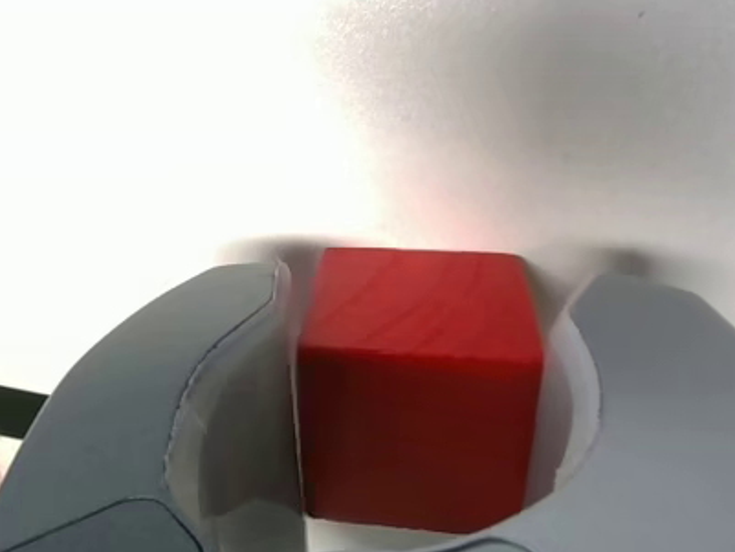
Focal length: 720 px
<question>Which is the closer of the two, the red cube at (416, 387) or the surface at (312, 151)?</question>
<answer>The red cube at (416, 387).</answer>
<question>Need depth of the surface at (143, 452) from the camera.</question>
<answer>7.8 cm.</answer>
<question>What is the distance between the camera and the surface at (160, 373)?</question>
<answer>9.0 cm.</answer>
